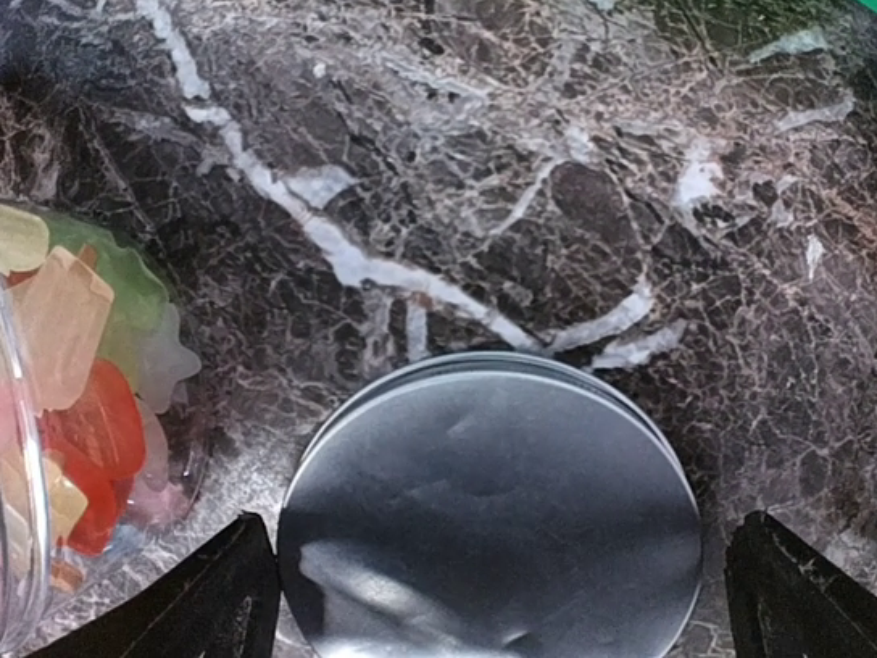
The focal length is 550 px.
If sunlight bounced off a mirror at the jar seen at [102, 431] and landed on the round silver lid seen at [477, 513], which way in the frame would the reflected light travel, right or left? right
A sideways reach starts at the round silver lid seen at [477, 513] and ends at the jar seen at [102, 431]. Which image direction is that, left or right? left
